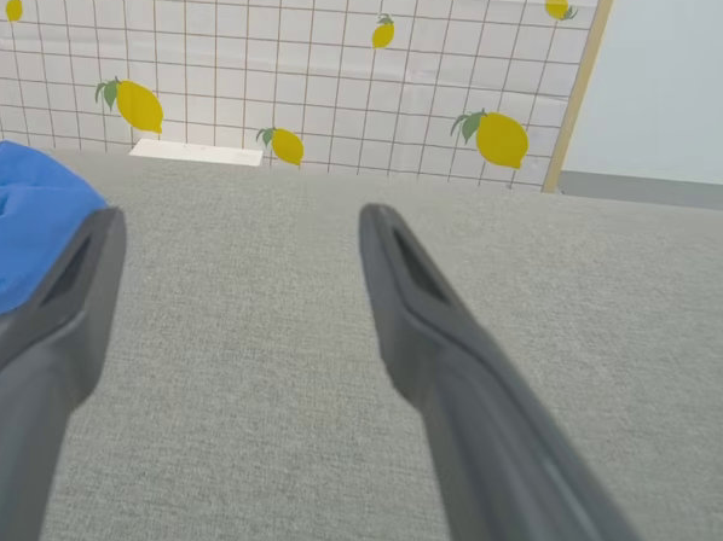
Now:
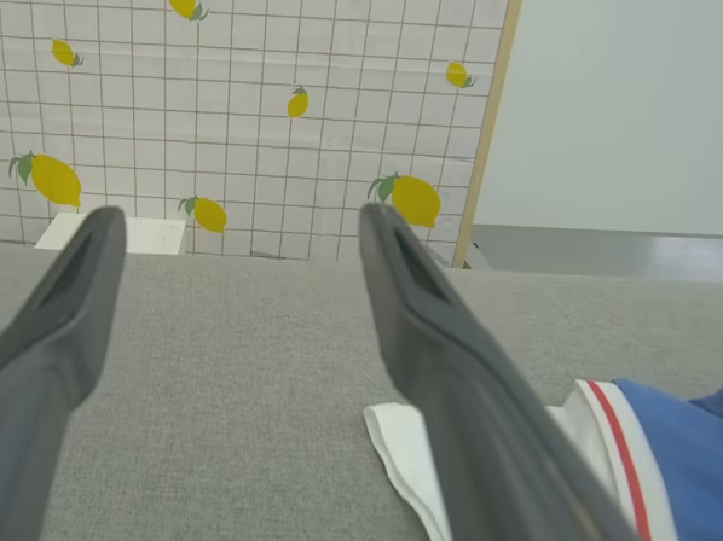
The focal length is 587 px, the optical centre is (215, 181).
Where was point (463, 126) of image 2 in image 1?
[560, 61]
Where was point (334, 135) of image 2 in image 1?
[419, 68]
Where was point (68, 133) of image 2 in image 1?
[152, 60]
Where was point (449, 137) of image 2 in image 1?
[543, 72]
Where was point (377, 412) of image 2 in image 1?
hidden
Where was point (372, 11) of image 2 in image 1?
out of view
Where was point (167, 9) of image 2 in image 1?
out of view
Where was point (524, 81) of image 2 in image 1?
[631, 18]
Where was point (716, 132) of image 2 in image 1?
out of view
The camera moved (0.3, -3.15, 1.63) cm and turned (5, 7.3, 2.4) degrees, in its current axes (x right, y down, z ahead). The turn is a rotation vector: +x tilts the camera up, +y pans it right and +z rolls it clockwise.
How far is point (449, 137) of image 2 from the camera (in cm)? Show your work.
Same point in image 1: (543, 72)
Lens distortion: small
Corrected for the turn = (543, 72) rotated by (-5, -7.3, -2.4) degrees = (444, 118)
Parallax in y = 118 - 137 = -19 px
Pixels from centre = 118 - 181 = -63 px
Depth = (focal length × move down - pixels from centre × move ahead) / parallax = (587 × (-3.15) - (-63) × 1.63) / (-19) = (-1849.05 - (-102.69)) / (-19) = -1746.36 / (-19) = 91.9 cm
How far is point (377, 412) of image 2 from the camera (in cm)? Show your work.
Same point in image 1: hidden, so can't triangulate
Depth ≈ 29.5 cm
